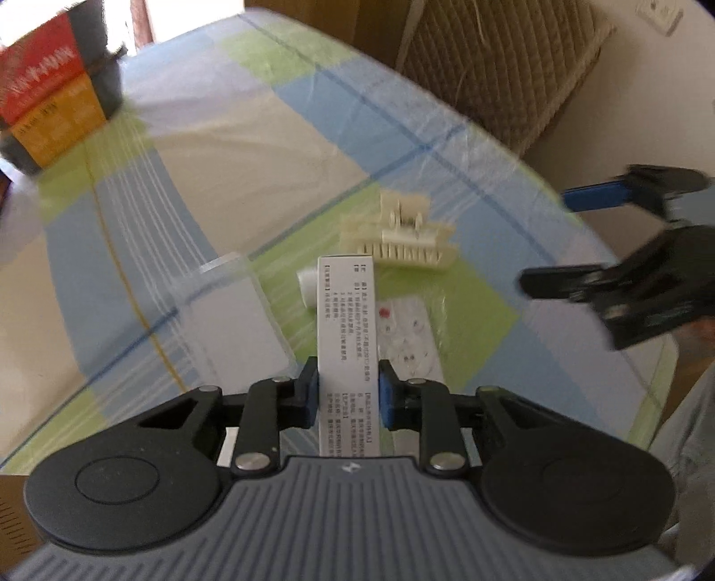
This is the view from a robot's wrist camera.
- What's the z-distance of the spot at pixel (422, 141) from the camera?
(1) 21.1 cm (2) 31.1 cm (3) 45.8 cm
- (2)
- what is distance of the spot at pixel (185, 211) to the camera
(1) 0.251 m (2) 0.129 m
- (1)
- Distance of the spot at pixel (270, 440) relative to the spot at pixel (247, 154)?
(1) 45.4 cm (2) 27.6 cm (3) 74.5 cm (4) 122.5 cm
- (2)
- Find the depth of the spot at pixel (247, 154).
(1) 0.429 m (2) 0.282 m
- (2)
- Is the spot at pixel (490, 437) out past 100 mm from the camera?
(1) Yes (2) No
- (2)
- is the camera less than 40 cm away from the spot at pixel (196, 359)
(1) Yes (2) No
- (1)
